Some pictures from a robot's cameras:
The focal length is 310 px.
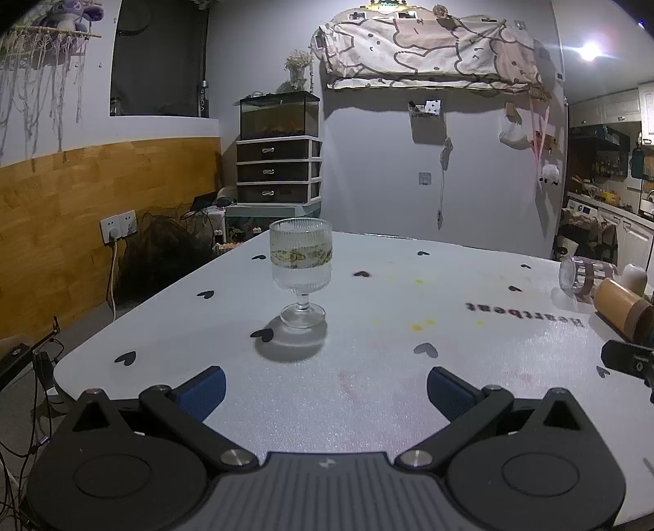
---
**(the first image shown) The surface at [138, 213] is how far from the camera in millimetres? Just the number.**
941

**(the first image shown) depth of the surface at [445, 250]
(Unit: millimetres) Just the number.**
645

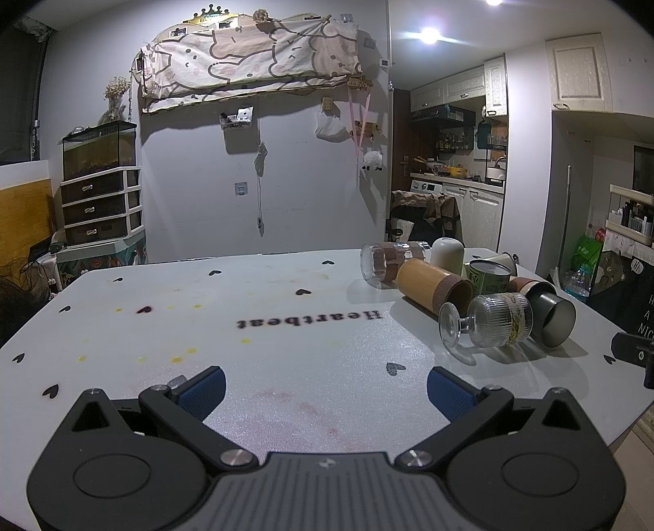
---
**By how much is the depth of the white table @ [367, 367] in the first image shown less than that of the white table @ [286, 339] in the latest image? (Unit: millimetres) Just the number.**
93

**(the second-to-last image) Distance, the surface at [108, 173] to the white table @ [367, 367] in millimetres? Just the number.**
1028

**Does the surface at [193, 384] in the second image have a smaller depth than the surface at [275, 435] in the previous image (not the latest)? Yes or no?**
yes

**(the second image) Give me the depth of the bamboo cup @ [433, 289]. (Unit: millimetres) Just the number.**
416

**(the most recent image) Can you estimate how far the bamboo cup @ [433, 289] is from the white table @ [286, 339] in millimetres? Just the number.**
216

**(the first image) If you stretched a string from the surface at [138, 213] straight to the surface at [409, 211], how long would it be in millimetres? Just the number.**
1088

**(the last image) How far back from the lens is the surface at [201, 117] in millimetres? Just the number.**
1002

